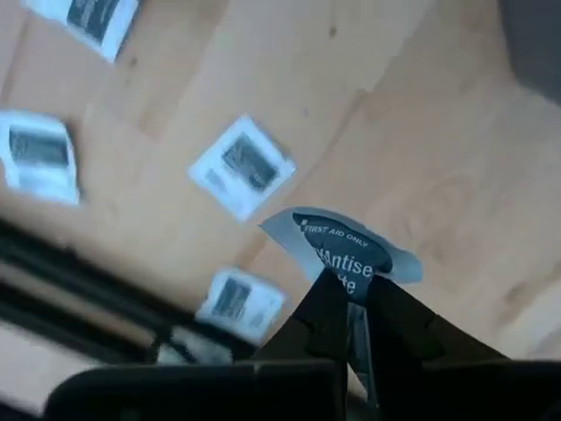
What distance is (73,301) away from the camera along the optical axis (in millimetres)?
305

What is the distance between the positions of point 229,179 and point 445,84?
5.72 inches

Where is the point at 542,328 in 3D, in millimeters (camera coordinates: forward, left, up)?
(281, -209, -94)

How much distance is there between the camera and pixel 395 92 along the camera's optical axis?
0.220 m

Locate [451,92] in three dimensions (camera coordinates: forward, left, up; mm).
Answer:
(216, -101, 70)

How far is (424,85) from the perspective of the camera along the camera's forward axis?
21.6 centimetres

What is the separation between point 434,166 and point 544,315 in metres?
0.158

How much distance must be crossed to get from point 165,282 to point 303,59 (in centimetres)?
18.9

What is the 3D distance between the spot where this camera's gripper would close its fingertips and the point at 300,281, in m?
0.177

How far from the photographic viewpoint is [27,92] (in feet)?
0.792

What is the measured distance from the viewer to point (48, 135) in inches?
9.80

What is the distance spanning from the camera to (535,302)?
0.891 ft

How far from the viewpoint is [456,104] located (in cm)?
21.8

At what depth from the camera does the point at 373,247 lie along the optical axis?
0.333 feet

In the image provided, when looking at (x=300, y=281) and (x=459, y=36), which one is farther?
(x=300, y=281)

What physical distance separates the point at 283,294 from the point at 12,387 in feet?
0.900

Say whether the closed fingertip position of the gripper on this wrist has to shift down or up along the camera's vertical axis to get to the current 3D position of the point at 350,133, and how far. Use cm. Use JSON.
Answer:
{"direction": "up", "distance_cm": 6.8}

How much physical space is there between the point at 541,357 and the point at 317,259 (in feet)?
0.990

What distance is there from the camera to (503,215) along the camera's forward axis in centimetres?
24.5

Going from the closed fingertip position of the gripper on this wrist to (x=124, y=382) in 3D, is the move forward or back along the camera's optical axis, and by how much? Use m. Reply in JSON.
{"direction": "back", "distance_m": 0.072}

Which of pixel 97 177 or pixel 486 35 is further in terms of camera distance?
pixel 97 177

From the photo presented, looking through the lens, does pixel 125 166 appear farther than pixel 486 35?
Yes

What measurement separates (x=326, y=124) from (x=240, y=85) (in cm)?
5.6

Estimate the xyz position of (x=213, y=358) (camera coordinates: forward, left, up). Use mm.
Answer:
(295, 51, -114)

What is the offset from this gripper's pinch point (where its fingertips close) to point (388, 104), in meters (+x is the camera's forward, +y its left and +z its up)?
(0.114, -0.045, 0.084)
